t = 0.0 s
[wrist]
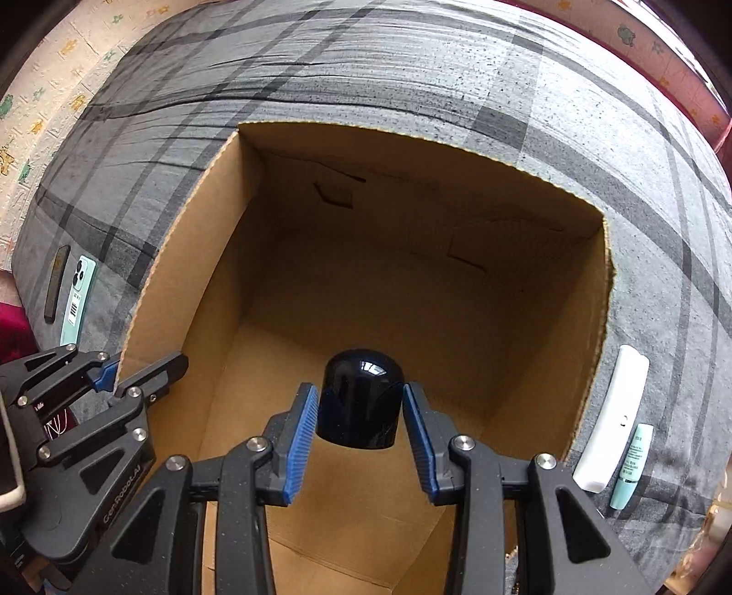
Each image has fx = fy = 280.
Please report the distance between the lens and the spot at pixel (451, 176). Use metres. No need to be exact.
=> 0.12 metres
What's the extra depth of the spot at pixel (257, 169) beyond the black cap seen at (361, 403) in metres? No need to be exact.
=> 0.05 metres
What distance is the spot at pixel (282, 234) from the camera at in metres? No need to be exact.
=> 0.23 metres
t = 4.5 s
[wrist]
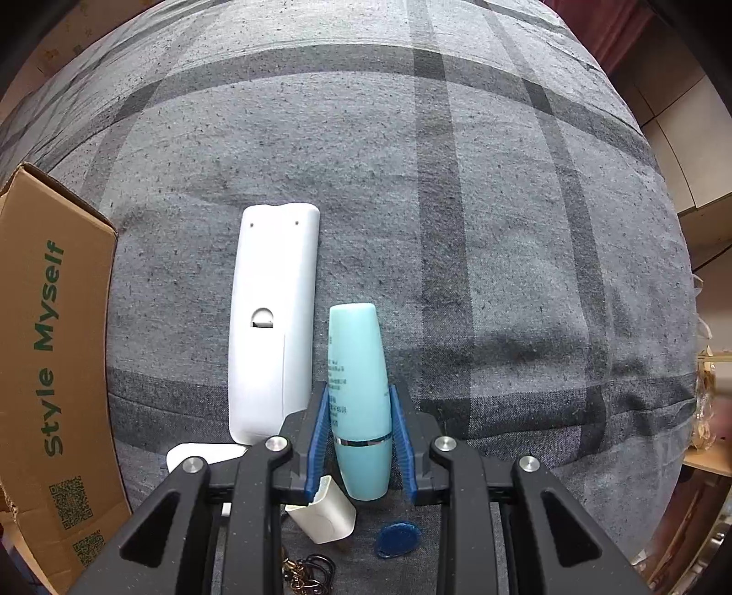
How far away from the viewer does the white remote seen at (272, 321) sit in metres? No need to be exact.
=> 0.13 metres
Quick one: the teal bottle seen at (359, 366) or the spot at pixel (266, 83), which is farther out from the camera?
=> the spot at pixel (266, 83)
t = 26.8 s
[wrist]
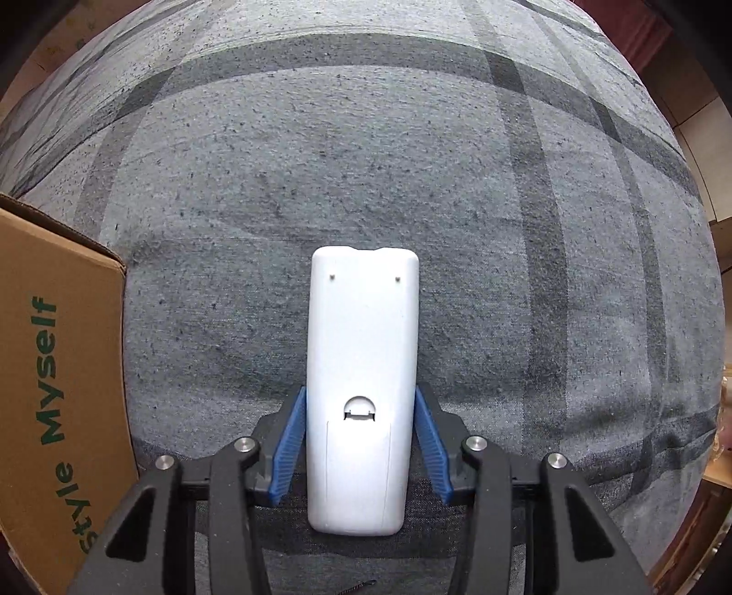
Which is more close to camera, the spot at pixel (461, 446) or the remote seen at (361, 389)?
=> the spot at pixel (461, 446)
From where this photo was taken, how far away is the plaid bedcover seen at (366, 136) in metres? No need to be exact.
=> 0.12 metres
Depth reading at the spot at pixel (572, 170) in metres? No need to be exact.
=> 0.12 metres
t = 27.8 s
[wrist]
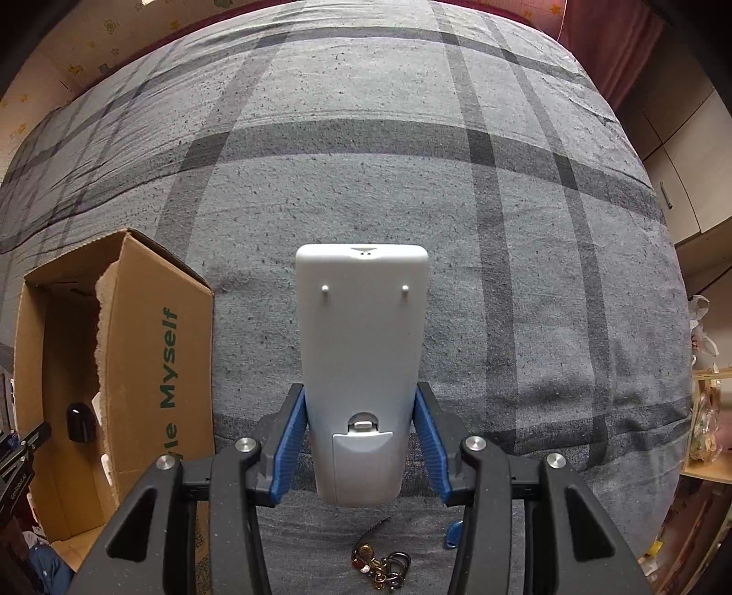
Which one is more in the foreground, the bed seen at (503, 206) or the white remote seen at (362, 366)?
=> the white remote
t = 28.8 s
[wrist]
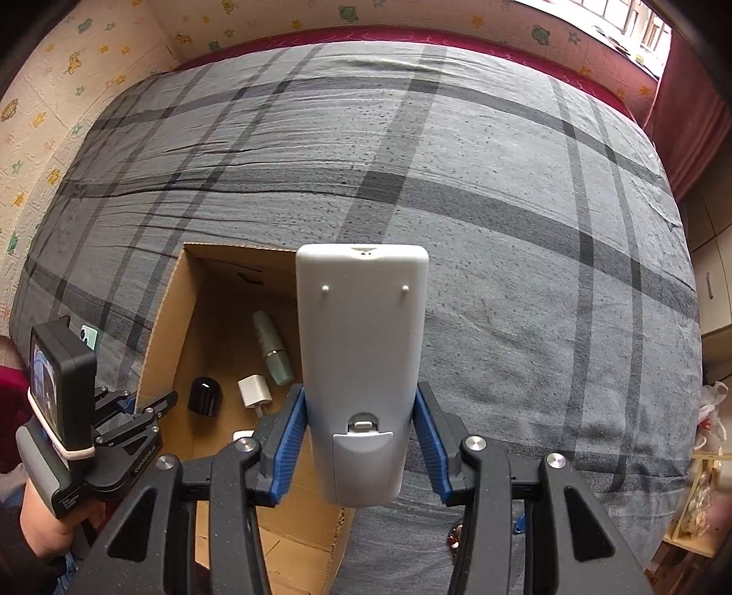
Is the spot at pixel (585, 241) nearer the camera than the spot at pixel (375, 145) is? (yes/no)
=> yes
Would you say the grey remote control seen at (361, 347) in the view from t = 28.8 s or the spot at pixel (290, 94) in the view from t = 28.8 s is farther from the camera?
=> the spot at pixel (290, 94) in the view from t = 28.8 s
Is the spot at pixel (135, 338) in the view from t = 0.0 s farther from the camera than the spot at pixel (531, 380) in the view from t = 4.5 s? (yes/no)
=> no
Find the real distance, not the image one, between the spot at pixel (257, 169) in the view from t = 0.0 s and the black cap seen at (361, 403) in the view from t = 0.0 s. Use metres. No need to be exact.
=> 0.16 metres
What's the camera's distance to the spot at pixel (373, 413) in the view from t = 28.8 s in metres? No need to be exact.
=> 0.10 metres
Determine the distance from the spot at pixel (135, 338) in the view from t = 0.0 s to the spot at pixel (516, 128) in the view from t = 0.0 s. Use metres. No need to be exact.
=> 0.37 metres
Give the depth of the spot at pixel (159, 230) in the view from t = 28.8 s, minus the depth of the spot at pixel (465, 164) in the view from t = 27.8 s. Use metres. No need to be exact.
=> 0.15 metres
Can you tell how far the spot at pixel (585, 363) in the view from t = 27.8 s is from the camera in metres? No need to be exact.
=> 0.19 metres
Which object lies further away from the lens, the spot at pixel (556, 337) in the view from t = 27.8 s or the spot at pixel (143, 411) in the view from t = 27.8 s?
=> the spot at pixel (556, 337) in the view from t = 27.8 s
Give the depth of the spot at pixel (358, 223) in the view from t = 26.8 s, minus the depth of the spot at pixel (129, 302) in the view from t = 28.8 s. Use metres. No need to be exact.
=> -0.23 metres
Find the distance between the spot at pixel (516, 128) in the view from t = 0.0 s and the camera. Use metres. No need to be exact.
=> 0.22 metres
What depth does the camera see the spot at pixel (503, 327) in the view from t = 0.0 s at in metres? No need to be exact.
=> 0.19 metres
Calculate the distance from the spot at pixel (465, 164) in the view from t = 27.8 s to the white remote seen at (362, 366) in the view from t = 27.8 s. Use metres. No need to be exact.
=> 0.24 metres
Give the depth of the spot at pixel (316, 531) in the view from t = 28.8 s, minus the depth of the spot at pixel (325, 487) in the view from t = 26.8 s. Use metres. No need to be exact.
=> 0.14 metres
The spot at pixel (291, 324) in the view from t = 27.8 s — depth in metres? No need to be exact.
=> 0.21 metres
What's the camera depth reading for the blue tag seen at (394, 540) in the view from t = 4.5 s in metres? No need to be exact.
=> 0.13 metres
